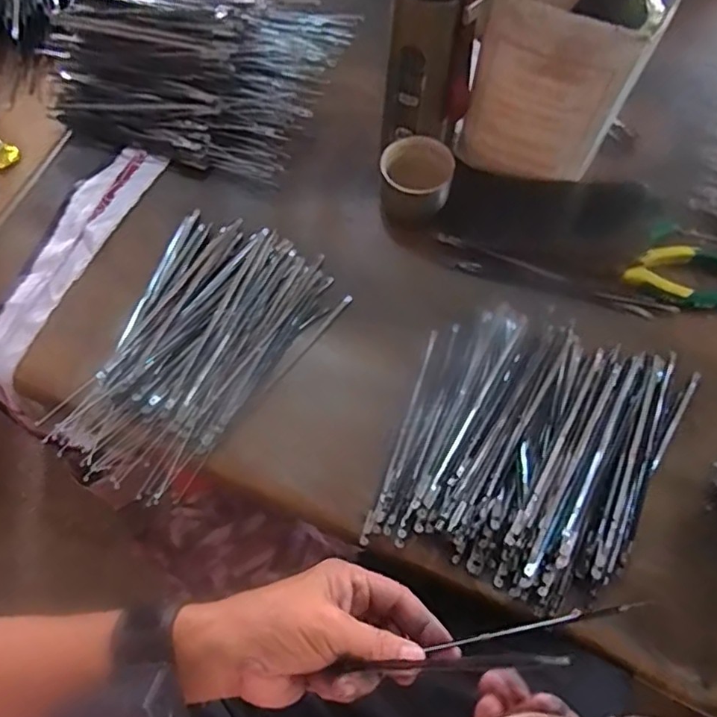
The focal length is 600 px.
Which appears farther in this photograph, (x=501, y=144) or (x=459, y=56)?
(x=501, y=144)

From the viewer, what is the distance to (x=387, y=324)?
545mm

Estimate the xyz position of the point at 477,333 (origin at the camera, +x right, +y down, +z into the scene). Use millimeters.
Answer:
(97, -17, 518)

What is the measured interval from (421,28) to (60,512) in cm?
101.3

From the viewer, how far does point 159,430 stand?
474 millimetres

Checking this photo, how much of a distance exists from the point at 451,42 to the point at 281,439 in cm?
33.6

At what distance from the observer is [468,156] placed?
0.615m

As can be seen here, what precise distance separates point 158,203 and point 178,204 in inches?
0.78

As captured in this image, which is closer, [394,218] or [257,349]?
[257,349]

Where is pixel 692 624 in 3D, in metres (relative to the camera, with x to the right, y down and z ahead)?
(0.237, 0.192, 0.427)

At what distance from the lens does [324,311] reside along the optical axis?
543mm

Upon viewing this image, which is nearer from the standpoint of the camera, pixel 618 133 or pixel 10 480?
pixel 618 133

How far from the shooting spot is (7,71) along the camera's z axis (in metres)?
0.693

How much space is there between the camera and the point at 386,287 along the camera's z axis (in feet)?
1.845

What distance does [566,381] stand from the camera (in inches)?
19.43

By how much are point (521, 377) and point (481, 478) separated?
92 mm

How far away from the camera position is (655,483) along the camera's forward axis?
1.571 feet

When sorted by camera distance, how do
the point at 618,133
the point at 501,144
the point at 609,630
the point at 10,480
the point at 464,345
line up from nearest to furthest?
the point at 609,630 → the point at 464,345 → the point at 501,144 → the point at 618,133 → the point at 10,480

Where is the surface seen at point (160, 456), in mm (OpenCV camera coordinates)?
(-162, 81, 468)

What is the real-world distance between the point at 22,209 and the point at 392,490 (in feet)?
1.518

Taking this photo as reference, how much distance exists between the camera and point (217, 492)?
37.05 inches

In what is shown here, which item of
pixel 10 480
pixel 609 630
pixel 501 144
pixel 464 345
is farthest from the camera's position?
pixel 10 480

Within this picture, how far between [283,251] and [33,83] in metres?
0.380
